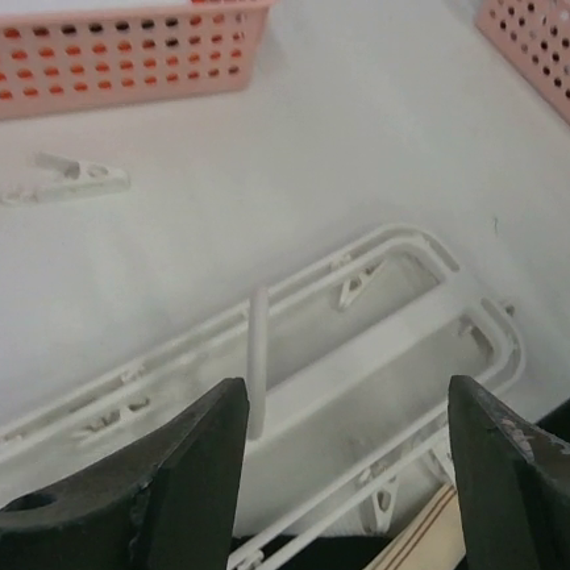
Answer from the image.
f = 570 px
If this picture were projected onto a translucent screen, which side would the white clip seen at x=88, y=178 be on for someone watching from behind it: left or right?
right
Would cropping away the left half of the photo leave the white clip in it?
no
